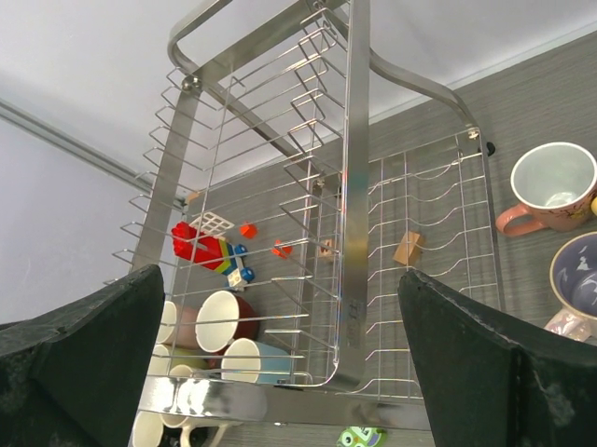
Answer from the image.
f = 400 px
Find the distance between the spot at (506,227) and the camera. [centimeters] 48.9cm
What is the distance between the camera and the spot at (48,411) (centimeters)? 7.7cm
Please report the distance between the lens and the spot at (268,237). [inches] 33.3in
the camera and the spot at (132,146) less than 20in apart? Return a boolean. false
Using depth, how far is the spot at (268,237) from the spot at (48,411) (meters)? 0.769m
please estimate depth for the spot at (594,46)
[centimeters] 58.1cm
